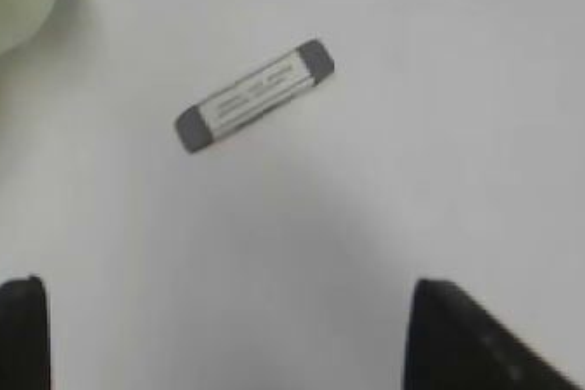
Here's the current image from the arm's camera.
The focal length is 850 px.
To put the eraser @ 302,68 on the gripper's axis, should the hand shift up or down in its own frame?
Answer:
Move the gripper down.
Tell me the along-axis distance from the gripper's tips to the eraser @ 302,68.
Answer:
Something like 21.8 cm.
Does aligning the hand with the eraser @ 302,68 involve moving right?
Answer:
yes
